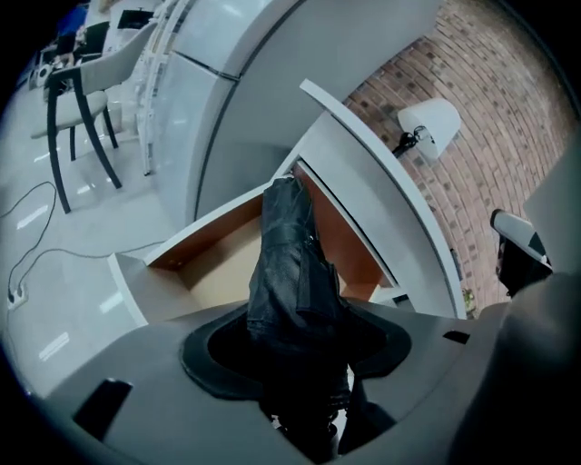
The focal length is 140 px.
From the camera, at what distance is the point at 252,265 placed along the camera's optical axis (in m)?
0.274

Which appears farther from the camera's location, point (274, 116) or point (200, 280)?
point (274, 116)

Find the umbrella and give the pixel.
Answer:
[292,264]

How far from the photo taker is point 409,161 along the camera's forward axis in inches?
18.32

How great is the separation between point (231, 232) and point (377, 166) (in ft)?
0.901

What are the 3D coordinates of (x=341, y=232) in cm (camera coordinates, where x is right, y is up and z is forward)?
(8.9, 0.0, 24.4)

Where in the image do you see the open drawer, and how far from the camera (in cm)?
(212, 272), 23.8 cm

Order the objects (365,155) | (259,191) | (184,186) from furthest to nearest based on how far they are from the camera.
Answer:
(184,186), (259,191), (365,155)

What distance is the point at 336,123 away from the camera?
0.152 m

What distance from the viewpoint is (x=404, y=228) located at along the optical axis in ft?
0.522

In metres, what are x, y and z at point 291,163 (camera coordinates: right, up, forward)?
(-0.003, 0.119, 0.224)

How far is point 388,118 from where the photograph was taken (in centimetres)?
43.3

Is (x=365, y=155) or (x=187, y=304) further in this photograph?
(x=187, y=304)

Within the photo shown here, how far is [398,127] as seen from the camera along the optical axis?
0.429m

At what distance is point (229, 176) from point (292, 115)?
30.6cm

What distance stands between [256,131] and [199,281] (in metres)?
0.420

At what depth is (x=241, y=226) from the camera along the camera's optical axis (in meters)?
0.284

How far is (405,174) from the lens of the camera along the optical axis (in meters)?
0.103

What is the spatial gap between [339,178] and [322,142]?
5.9 cm
